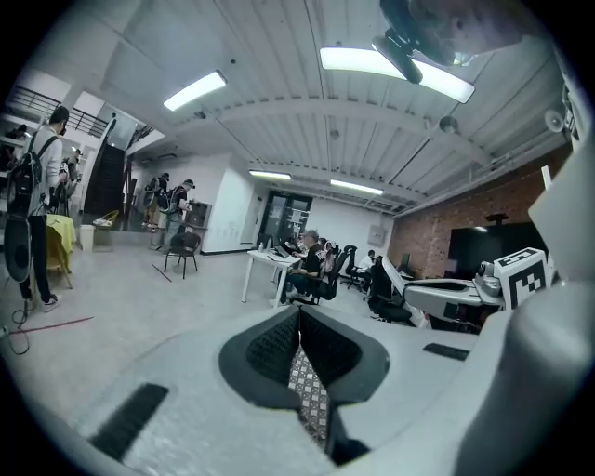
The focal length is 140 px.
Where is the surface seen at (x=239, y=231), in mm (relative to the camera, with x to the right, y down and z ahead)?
(-1804, -132, 4169)

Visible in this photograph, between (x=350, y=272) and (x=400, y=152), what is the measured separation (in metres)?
3.098

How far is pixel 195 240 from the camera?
209.9cm

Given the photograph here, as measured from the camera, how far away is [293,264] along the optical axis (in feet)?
5.891

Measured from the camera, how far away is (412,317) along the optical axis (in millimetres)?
1958

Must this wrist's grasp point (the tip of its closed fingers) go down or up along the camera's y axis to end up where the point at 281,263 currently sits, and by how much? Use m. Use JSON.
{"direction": "down", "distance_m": 0.276}

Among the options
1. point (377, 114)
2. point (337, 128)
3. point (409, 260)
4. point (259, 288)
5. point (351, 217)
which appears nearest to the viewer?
point (377, 114)

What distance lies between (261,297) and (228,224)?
246.8 centimetres

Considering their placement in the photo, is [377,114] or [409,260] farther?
[409,260]

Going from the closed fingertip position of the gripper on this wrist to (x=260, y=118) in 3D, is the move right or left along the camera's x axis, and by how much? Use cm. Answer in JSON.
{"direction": "left", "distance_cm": 60.0}

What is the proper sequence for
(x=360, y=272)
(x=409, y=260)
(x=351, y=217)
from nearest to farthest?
(x=409, y=260), (x=360, y=272), (x=351, y=217)

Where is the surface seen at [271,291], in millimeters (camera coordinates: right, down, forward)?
(-464, 974, 2344)

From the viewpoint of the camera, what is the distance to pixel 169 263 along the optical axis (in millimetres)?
2022

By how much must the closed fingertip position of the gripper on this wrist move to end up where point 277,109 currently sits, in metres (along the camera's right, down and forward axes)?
(-0.269, -1.722, 1.345)

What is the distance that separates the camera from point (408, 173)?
2.236 meters

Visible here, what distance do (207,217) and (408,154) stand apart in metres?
4.291

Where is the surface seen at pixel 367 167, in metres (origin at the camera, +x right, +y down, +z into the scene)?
(1.472, -1.438, 2.591)

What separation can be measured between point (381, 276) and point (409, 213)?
255.6 centimetres

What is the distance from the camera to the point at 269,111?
148.6cm

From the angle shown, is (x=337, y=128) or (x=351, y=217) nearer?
(x=337, y=128)

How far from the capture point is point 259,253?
72.70 inches

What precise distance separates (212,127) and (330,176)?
2.797 m

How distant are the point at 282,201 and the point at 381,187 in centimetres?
298.6

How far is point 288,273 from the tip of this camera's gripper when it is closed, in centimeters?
175.6

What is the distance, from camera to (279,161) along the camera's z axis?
10.845ft

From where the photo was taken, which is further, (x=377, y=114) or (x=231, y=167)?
(x=231, y=167)

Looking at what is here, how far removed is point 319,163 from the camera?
9.739 ft
